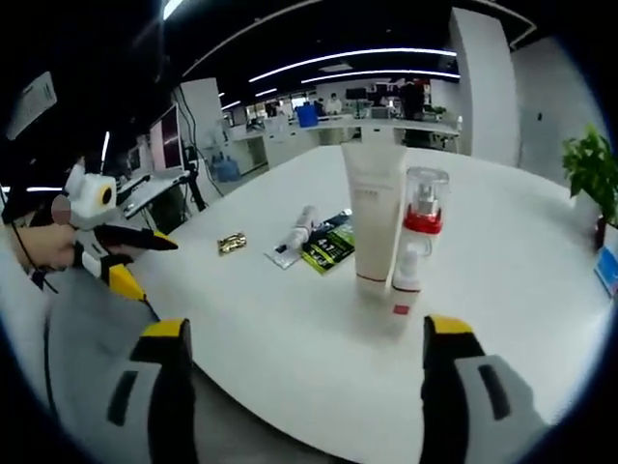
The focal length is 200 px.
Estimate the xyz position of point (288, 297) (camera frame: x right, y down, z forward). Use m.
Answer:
(-0.027, 0.093, 0.274)

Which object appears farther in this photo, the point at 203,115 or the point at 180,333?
the point at 203,115

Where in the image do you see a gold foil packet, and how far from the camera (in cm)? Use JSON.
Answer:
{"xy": [232, 243], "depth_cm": 41.4}

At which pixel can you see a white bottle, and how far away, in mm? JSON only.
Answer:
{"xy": [300, 229], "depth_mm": 362}

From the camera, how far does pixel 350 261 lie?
1.025 feet

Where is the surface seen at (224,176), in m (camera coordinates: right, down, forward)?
(-1.447, -0.956, 3.263)

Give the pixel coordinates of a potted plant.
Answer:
(591,166)

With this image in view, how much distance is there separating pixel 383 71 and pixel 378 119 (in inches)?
85.38

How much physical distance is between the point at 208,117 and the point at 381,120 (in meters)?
3.53

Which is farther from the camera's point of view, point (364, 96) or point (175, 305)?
point (364, 96)

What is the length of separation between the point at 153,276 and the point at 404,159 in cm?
50.2

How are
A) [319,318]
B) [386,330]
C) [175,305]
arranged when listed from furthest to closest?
[175,305]
[319,318]
[386,330]

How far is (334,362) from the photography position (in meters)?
0.18

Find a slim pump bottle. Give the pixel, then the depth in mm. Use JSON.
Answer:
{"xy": [417, 253], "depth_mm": 138}

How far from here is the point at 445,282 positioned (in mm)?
235

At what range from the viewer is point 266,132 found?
2.77m

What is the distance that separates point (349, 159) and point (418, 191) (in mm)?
70

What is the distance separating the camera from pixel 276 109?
478.7 cm

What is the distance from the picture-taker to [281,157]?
2829 mm

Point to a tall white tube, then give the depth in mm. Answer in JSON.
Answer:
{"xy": [374, 215], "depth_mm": 190}

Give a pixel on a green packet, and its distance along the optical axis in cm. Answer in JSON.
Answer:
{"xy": [329, 246], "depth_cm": 35.0}

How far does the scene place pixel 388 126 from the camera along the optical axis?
6.397 ft

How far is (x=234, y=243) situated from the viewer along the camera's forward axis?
0.41 m
